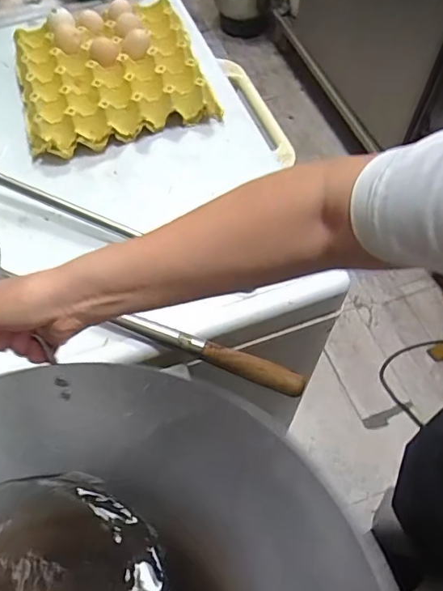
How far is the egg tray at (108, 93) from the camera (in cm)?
82.4
